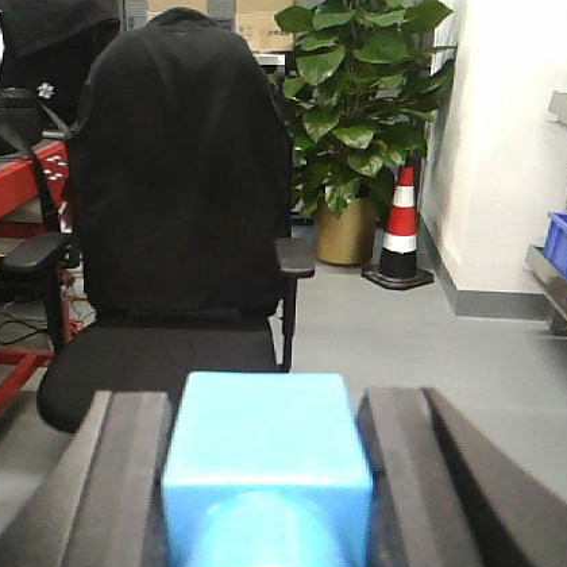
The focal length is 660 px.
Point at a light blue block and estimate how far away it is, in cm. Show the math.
Pixel: (263, 475)
Endpoints: (161, 488), (371, 488)
Apparent size = 371 - 161 = 210 px
Actual size ≈ 2.7 cm
Depth = focal length × actual size / apparent size = 660 × 2.7 / 210 = 8.5 cm
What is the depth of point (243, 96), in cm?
149.6
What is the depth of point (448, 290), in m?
2.684
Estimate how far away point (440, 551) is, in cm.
7.5
